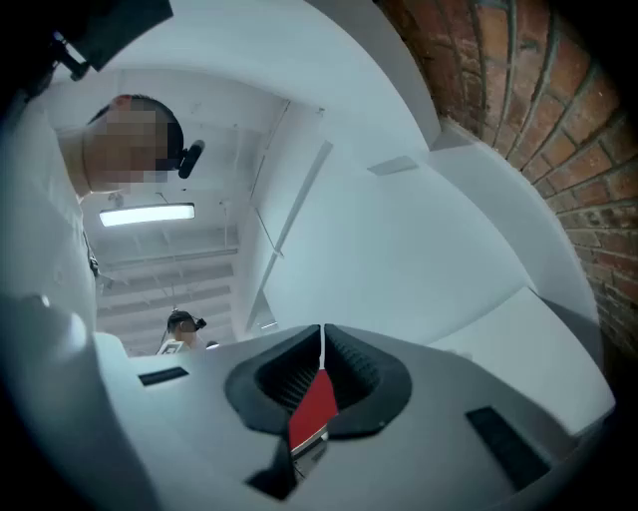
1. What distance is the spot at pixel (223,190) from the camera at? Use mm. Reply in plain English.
Measured from the camera, the spot at pixel (223,190) is 1967 millimeters away.
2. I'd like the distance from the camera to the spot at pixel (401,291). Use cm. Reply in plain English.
The depth of the spot at pixel (401,291) is 80.8 centimeters.
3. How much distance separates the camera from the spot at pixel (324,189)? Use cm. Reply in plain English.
The range from the camera to the spot at pixel (324,189) is 116.7 centimeters.
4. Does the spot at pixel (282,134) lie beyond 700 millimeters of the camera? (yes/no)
Yes
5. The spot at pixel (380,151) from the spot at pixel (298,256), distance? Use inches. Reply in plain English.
The spot at pixel (380,151) and the spot at pixel (298,256) are 45.7 inches apart.
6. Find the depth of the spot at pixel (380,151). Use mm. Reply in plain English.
The spot at pixel (380,151) lies at roughly 644 millimeters from the camera.
